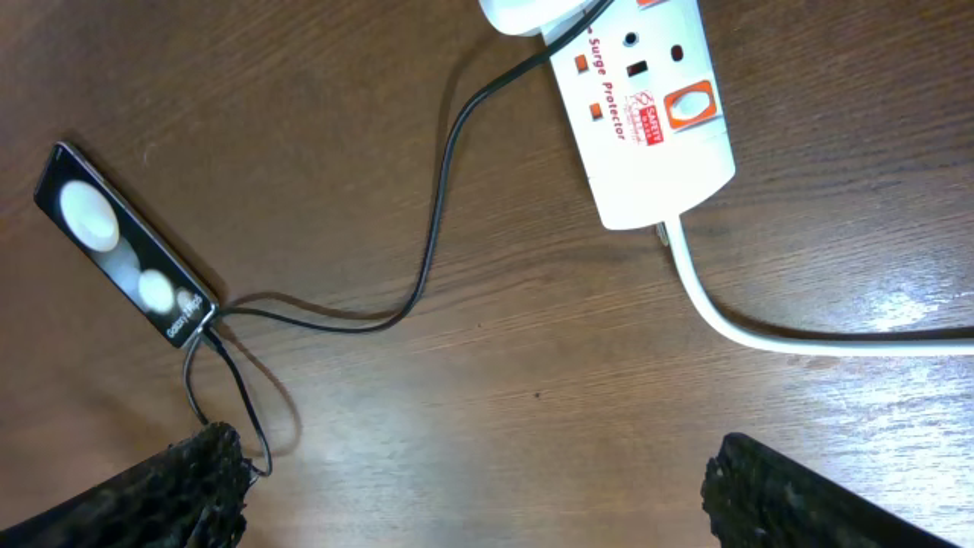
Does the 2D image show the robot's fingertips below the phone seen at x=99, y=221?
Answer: Yes.
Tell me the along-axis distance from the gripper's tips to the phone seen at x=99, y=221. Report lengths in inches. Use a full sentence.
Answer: To be level with the phone seen at x=99, y=221, the gripper must still advance 11.1 inches.
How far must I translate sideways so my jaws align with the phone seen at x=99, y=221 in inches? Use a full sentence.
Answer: For the fingers to line up with the phone seen at x=99, y=221, the hand should shift 11.6 inches to the left.
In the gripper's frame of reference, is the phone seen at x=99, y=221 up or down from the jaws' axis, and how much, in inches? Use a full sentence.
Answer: The up/down move of the end effector in its own frame that lines it up with the phone seen at x=99, y=221 is 1.9 inches down.
